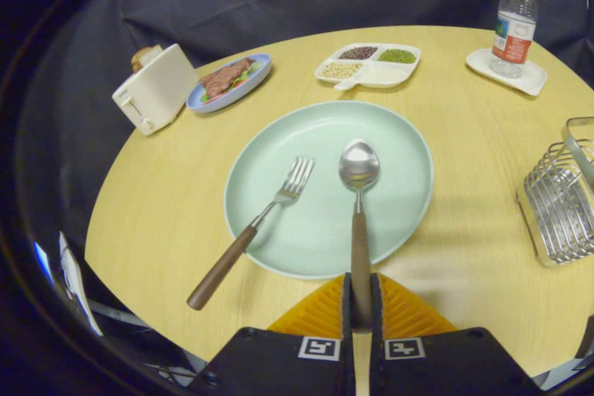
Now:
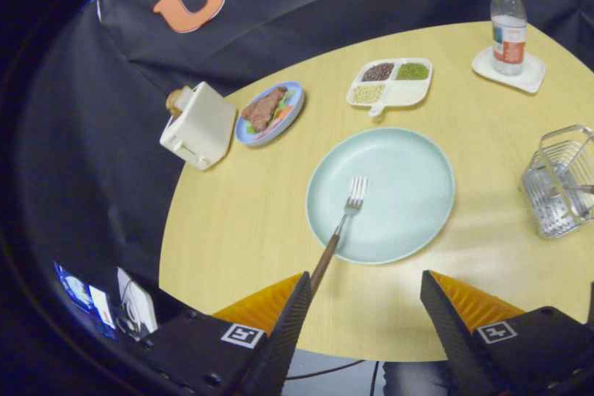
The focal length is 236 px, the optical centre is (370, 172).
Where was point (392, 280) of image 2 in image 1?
hidden
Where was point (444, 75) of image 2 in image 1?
[432, 64]
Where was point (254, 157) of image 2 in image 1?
[199, 127]
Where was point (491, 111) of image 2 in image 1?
[483, 104]
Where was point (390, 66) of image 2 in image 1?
[373, 49]
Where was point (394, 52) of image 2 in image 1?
[381, 39]
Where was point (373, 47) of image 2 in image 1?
[361, 33]
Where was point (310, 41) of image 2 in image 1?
[298, 23]
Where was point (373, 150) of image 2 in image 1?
[330, 126]
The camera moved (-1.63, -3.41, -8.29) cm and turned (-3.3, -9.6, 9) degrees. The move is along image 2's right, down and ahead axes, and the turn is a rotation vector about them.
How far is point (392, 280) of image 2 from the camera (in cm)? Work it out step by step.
Match in image 1: hidden, so can't triangulate
Estimated depth: about 24.9 cm
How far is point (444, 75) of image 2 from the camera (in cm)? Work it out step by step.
Match in image 1: (432, 64)
Lens distortion: too large to triangulate
Estimated depth: about 40.6 cm
